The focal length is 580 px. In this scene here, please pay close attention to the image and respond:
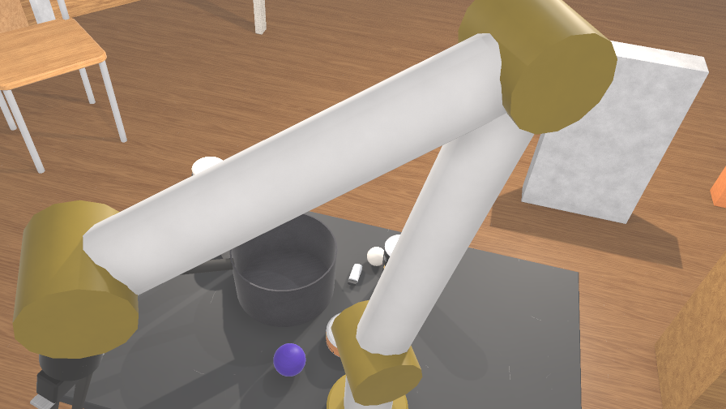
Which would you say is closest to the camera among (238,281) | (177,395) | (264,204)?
(264,204)

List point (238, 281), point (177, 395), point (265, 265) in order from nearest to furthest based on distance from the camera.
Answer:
point (177, 395) < point (238, 281) < point (265, 265)

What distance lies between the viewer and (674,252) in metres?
2.49

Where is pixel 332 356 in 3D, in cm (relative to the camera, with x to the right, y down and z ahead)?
(-5.6, 27.8, 107.0)

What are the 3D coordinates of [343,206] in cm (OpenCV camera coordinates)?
(-8.7, 0.9, 256.5)

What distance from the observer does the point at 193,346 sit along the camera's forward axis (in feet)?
3.50

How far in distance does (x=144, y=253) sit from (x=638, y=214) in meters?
2.56

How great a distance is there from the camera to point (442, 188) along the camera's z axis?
627 millimetres

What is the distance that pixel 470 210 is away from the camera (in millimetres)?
629

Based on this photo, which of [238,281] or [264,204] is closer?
[264,204]

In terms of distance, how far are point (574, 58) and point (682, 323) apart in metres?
1.79

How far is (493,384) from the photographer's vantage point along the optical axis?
1.05m

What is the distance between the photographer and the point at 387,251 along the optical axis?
1100 mm

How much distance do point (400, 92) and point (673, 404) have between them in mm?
1844

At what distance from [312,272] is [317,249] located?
48 mm

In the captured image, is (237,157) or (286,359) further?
(286,359)

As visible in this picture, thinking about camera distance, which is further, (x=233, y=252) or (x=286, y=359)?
(x=233, y=252)

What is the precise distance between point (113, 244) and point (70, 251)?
0.129 ft

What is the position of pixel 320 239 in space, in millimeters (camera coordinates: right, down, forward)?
(-86, 71, 1183)

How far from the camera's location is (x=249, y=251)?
118.3 centimetres

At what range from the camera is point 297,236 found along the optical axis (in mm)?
1212

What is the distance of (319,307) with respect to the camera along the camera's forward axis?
1.12 metres

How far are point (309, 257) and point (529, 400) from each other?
1.666 ft
